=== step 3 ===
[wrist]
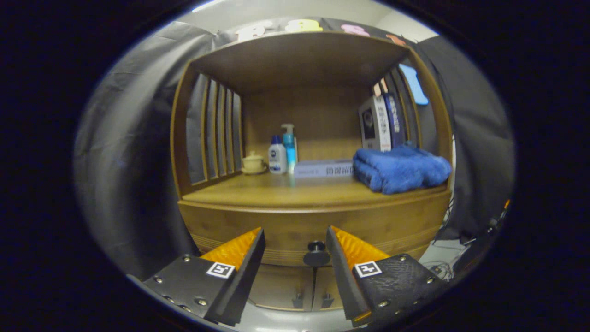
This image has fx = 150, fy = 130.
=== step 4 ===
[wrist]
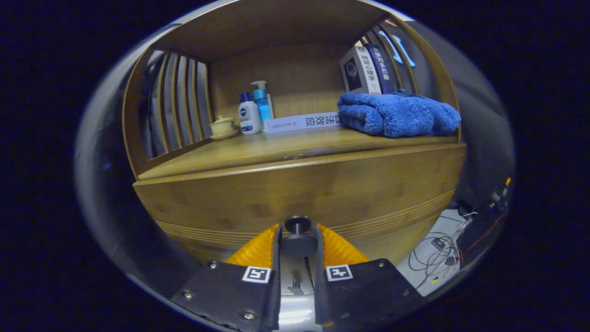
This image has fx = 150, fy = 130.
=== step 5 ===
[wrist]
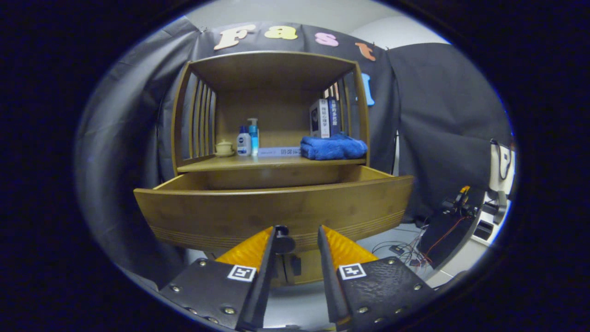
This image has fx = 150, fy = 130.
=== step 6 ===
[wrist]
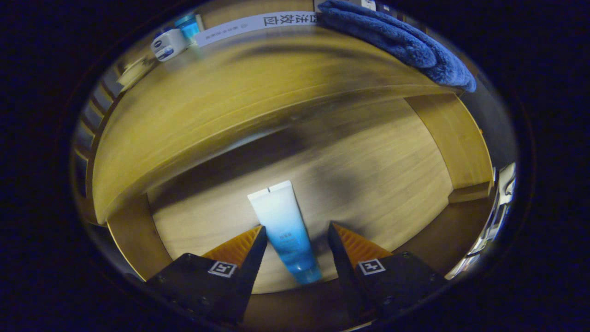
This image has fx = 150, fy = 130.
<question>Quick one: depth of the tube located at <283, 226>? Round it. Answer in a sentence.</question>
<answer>The tube located at <283, 226> is at a depth of 14 centimeters.</answer>
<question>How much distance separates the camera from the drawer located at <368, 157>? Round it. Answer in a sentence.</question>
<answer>In this image, the depth of the drawer located at <368, 157> is roughly 16 centimeters.</answer>
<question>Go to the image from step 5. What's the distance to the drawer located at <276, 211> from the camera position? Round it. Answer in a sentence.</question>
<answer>The distance between the lens and the drawer located at <276, 211> is 21 centimeters.</answer>
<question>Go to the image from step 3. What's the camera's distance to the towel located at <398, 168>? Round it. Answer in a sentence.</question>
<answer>Relative to the camera, the towel located at <398, 168> sits at a depth of 20 centimeters.</answer>
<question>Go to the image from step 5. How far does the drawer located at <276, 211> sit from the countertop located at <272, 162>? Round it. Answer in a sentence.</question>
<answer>A string stretched from the countertop located at <272, 162> to the drawer located at <276, 211> would measure 20 centimeters.</answer>
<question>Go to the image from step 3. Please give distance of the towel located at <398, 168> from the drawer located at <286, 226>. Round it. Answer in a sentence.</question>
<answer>The towel located at <398, 168> and the drawer located at <286, 226> are 20 centimeters apart.</answer>
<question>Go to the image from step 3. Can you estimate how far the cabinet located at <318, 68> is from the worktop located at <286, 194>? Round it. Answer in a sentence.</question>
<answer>The distance of the worktop located at <286, 194> from the cabinet located at <318, 68> is about 44 centimeters.</answer>
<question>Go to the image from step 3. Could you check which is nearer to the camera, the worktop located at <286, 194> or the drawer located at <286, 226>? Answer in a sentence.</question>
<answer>Comparing how far the worktop located at <286, 194> and the drawer located at <286, 226> are from the camera, the nearer is the drawer.</answer>
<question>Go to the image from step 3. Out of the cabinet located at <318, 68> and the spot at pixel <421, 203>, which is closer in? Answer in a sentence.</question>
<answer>Of the cabinet located at <318, 68> and the spot at pixel <421, 203>, the one in front from the camera's view is the spot at pixel <421, 203>.</answer>
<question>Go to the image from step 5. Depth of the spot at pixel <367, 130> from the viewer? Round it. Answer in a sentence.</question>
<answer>From the lens, the spot at pixel <367, 130> is about 39 centimeters away.</answer>
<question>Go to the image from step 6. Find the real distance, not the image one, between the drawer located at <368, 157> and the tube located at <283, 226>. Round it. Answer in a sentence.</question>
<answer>In the real scene, the drawer located at <368, 157> and the tube located at <283, 226> are separated by 13 centimeters, point to point.</answer>
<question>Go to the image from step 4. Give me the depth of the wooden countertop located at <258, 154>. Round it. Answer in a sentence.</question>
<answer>Along the camera's viewing axis, the wooden countertop located at <258, 154> is 14 centimeters out.</answer>
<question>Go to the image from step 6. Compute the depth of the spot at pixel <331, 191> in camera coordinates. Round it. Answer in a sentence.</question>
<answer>The spot at pixel <331, 191> lies at roughly 15 centimeters from the camera.</answer>
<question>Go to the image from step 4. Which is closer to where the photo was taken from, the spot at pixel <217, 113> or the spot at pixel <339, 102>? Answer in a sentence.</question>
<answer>Between the spot at pixel <339, 102> and the spot at pixel <217, 113>, the nearer to the camera turns out to be the spot at pixel <339, 102>.</answer>
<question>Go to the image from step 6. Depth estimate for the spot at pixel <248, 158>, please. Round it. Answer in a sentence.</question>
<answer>Along the camera's viewing axis, the spot at pixel <248, 158> is 16 centimeters out.</answer>
